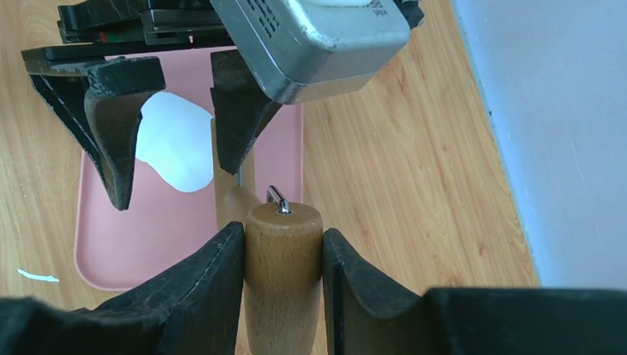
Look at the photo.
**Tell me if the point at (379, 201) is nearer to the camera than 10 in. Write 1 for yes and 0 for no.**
0

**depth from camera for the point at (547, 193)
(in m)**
about 0.547 m

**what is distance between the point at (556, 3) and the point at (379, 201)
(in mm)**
about 326 mm

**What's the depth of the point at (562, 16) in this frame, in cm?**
about 47.9 cm

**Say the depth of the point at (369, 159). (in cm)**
about 48.1 cm

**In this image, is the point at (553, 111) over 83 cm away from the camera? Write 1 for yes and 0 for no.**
0

